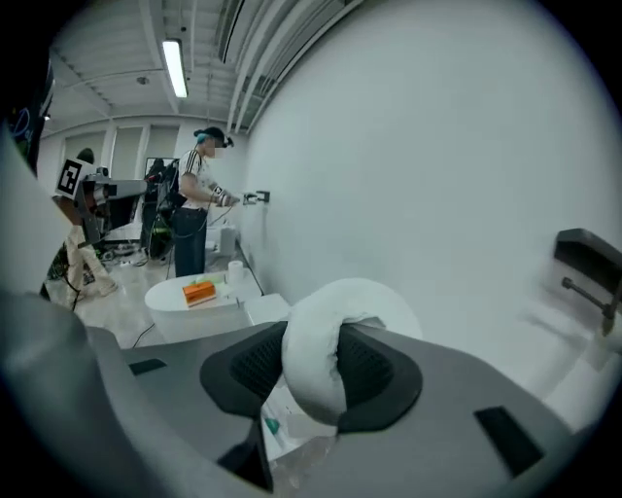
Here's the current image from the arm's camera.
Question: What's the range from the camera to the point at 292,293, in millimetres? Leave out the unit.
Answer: 927

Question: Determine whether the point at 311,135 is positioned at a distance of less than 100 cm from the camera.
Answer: Yes.

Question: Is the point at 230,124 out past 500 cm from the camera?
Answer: No.

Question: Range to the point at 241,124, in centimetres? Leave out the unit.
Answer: 233.7

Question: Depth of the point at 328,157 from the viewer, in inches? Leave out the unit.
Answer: 24.6

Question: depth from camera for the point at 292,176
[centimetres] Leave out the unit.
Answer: 92.4

